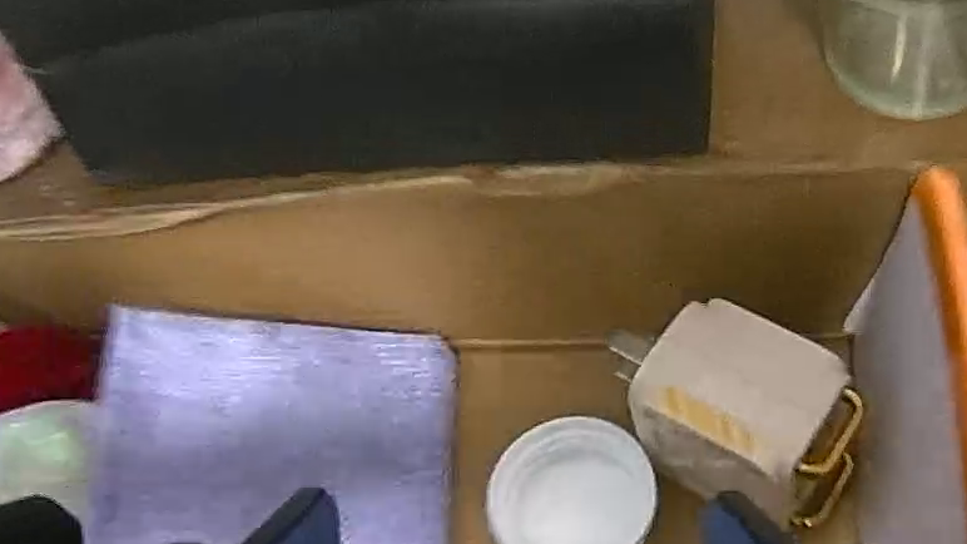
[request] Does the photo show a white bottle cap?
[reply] yep
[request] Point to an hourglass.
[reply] I don't see any hourglass in this image.
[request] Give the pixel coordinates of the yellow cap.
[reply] I don't see the yellow cap anywhere in the frame.
